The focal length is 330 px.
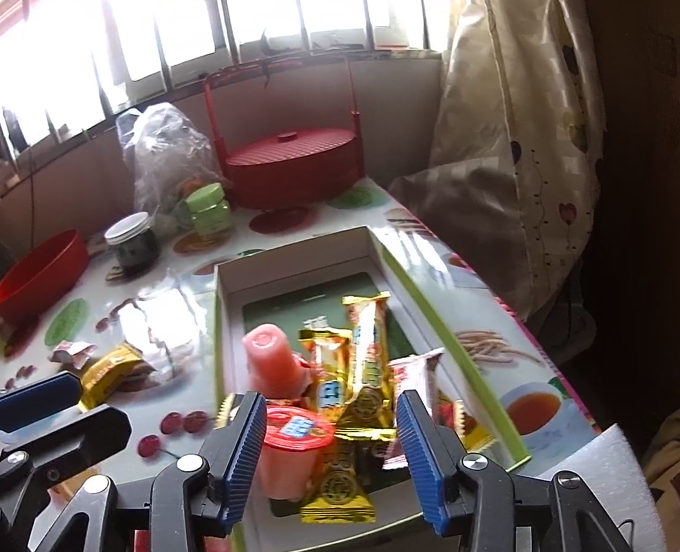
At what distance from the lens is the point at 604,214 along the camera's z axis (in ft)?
1.70

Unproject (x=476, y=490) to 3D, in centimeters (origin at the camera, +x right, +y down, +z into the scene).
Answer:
(3.4, 5.0, 6.2)

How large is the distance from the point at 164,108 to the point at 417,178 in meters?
0.51

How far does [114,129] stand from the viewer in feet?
1.64

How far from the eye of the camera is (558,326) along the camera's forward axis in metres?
0.59

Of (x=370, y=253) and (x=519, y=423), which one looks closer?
(x=519, y=423)

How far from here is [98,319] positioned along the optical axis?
1.026 ft

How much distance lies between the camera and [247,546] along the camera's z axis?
0.384 ft

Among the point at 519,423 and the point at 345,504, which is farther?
the point at 519,423

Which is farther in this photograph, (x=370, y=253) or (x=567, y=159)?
(x=567, y=159)

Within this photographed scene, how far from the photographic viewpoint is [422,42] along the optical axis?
0.61 metres

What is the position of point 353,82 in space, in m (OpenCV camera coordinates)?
(0.030, -0.404, 0.602)

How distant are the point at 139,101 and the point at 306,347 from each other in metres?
0.63

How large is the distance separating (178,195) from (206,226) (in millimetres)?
106

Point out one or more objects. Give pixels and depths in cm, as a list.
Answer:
- pink jelly cup (271, 362): 19.1 cm
- white-red wrapper (416, 378): 16.2 cm
- red-lidded jelly cup (295, 431): 14.4 cm
- green box (431, 317): 21.5 cm

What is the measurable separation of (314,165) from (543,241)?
41.6cm

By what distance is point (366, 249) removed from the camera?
321 mm

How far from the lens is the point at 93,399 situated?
8.10 inches
